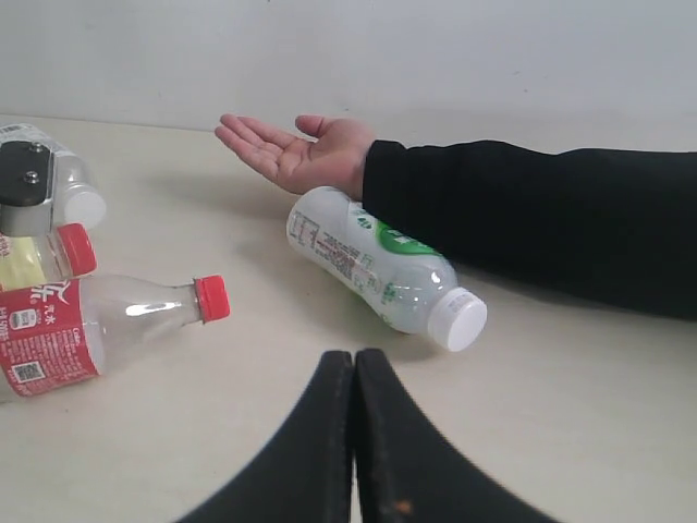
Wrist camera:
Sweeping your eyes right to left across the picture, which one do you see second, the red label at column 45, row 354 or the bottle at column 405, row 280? the red label
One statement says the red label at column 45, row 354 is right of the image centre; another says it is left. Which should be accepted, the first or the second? the second
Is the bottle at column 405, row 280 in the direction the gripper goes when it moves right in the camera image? yes
